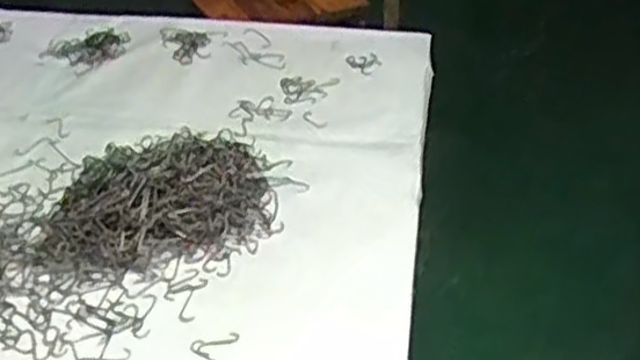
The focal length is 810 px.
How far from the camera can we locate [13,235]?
0.702 metres

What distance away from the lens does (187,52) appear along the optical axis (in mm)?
912

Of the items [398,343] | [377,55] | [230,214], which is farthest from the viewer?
[377,55]

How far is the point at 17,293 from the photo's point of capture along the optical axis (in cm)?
65.1

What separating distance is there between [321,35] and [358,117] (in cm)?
14.8

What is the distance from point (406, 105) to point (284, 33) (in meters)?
0.188

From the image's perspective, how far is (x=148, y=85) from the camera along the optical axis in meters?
0.864

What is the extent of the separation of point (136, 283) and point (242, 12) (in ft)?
2.553

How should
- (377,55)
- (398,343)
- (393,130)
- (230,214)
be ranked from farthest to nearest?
(377,55), (393,130), (230,214), (398,343)

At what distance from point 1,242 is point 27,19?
0.384 metres

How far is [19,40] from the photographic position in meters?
0.949

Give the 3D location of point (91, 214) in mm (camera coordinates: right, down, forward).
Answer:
(-185, 28, 663)

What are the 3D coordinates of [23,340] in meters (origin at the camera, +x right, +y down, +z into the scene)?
(-0.220, 0.119, 0.614)

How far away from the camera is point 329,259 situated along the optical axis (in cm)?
68.0

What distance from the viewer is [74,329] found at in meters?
0.620

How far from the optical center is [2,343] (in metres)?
0.614

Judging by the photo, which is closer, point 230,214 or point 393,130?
point 230,214

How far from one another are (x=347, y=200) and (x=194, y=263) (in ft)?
0.474

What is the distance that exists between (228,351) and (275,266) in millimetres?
97

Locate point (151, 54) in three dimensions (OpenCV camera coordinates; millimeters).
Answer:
(-189, -141, 917)

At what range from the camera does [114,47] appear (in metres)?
0.929

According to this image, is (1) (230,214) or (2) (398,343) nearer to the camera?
(2) (398,343)

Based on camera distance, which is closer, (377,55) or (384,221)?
(384,221)
